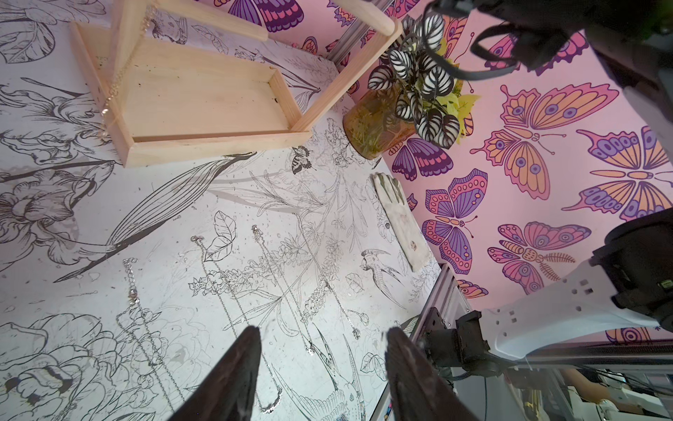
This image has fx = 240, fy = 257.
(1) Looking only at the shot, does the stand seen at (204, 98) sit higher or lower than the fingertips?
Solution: In the shot, the stand seen at (204, 98) appears higher than the fingertips.
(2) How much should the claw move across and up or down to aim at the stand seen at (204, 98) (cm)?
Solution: Needs 18.8 centimetres left and 6.2 centimetres up to point at the stand seen at (204, 98).
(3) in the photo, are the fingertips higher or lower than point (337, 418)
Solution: The fingertips are higher in the photo.
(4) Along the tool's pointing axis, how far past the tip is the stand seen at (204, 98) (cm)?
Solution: 33.8 centimetres along the approach axis.
